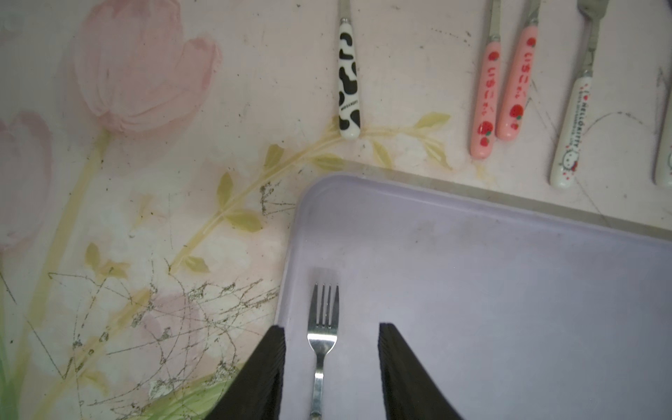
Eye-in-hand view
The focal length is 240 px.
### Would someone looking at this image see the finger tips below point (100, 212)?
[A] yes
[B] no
A

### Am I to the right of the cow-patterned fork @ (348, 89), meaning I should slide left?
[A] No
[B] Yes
A

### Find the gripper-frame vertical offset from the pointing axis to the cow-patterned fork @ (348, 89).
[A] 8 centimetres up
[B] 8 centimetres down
A

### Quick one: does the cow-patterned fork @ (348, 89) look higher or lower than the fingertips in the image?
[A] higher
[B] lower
A

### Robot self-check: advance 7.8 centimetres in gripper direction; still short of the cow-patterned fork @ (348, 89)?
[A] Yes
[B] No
A

